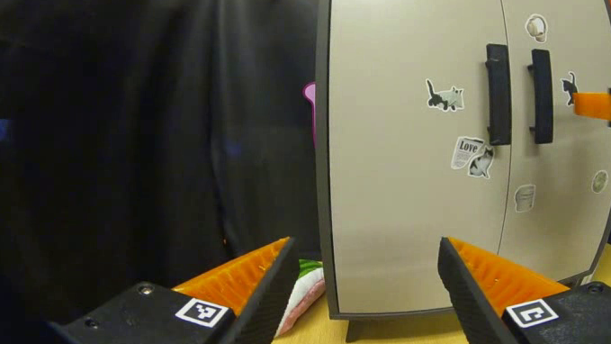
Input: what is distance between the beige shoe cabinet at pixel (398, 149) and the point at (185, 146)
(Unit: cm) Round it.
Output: Best guess: 57 centimetres.
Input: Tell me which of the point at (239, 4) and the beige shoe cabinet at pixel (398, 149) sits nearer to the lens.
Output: That's the beige shoe cabinet at pixel (398, 149).
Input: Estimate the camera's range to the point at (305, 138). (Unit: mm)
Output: Its depth is about 780 millimetres.
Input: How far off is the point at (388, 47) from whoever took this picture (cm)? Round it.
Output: About 31 centimetres.
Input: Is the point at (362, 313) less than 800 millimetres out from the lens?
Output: yep
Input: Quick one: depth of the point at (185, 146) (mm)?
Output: Estimated at 714 millimetres.
